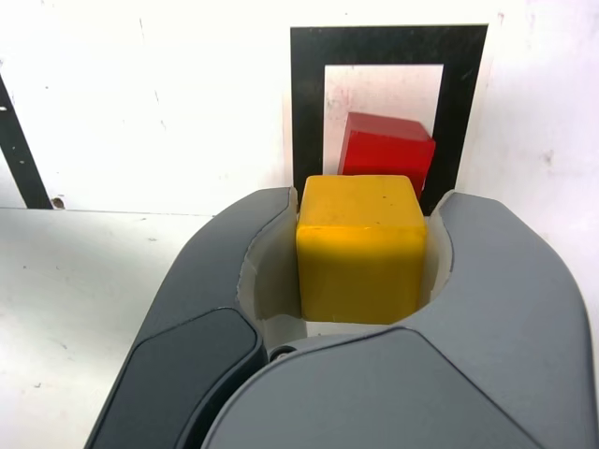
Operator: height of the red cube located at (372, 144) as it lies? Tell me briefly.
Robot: The red cube located at (372, 144) rises 4.0 centimeters from the table.
